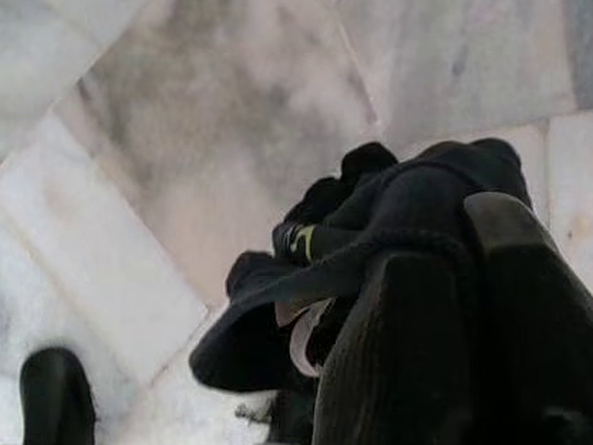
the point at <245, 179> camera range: 69 cm.
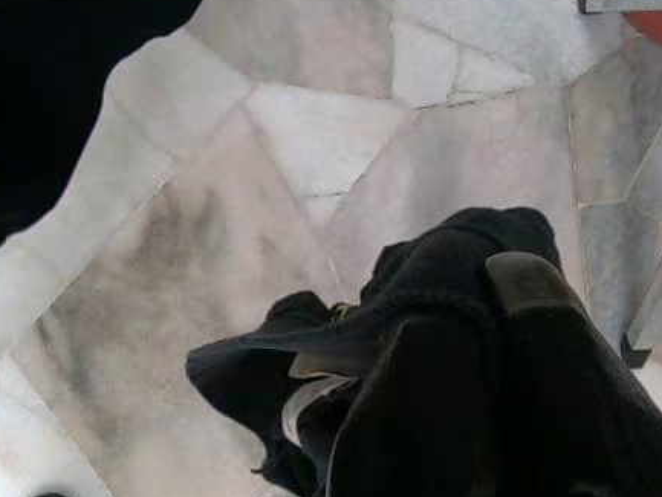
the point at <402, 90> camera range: 71 cm.
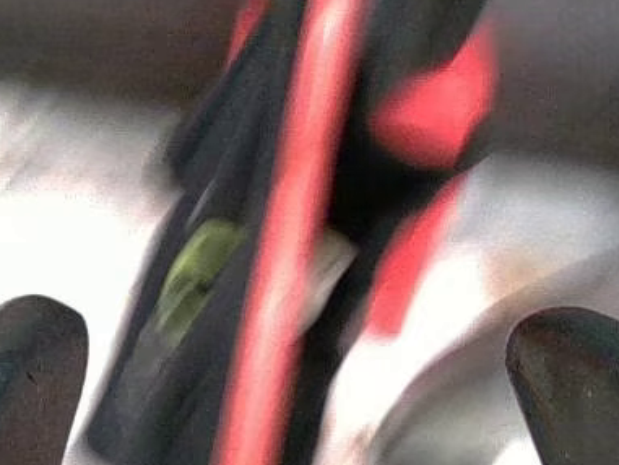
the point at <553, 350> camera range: 9 cm.
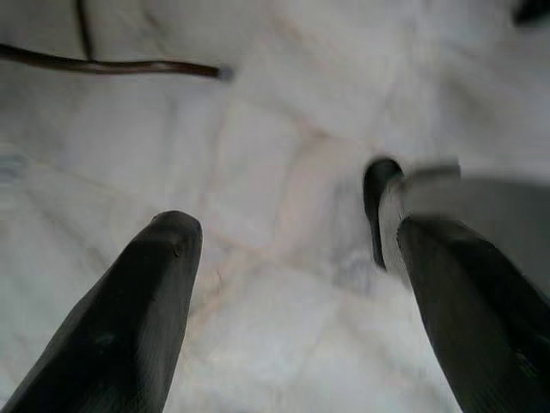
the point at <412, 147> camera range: 59 cm.
